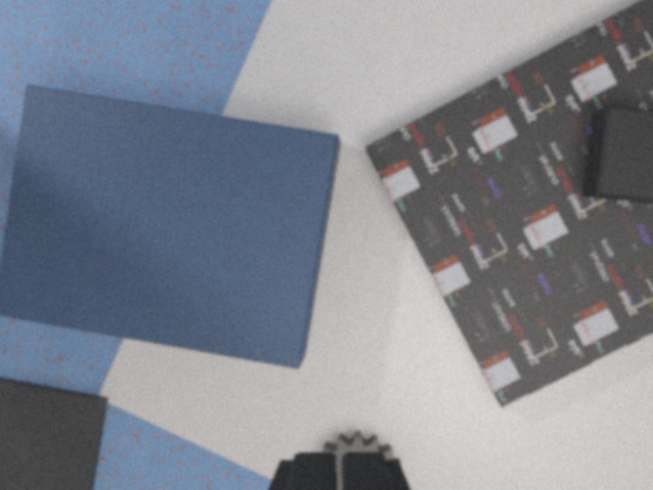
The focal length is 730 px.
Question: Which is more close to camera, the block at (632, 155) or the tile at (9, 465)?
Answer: The block

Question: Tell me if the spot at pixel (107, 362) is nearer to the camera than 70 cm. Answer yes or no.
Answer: Yes

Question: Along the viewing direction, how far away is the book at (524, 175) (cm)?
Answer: 34.1 cm

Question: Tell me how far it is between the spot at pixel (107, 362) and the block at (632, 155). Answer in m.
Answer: 0.271 m

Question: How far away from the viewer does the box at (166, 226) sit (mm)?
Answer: 331 mm

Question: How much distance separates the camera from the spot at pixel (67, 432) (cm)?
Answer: 36.9 cm

